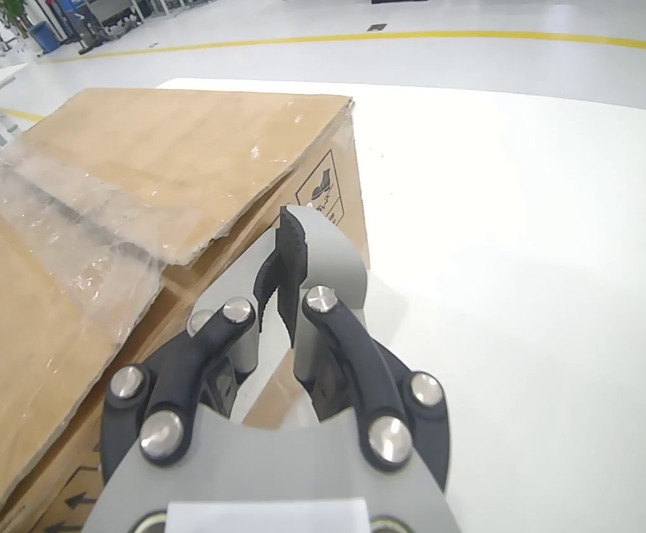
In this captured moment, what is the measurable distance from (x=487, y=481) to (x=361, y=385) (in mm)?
183

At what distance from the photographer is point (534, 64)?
1.429 meters

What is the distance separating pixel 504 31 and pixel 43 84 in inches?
192.01

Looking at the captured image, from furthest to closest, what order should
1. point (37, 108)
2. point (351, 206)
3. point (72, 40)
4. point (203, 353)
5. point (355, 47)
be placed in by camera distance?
point (72, 40) > point (37, 108) > point (355, 47) > point (351, 206) > point (203, 353)

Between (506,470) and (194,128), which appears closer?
(194,128)

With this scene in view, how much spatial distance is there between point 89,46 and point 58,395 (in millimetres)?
5610

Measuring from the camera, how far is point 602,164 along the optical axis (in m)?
0.294

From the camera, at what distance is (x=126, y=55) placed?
285.1cm

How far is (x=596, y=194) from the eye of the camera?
28.0 centimetres

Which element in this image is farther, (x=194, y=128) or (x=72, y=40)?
(x=72, y=40)

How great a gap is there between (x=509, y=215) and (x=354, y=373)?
10.82 inches

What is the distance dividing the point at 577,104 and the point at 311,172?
387 mm

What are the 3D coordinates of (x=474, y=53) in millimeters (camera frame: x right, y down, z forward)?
(833, -1155, 1574)

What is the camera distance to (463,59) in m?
1.558

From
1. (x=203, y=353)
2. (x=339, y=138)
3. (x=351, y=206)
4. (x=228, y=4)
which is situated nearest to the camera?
(x=203, y=353)

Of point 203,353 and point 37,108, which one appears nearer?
point 203,353

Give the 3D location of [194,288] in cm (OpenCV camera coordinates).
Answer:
(-4.8, 0.8, 10.8)

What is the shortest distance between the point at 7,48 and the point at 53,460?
8.570 meters

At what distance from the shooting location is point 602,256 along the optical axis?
252 millimetres

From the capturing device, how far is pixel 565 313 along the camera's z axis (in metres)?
0.236

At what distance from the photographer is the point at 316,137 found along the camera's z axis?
5.25 inches

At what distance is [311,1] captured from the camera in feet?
8.455

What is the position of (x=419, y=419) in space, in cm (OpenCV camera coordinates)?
(2.1, 3.4, 7.2)
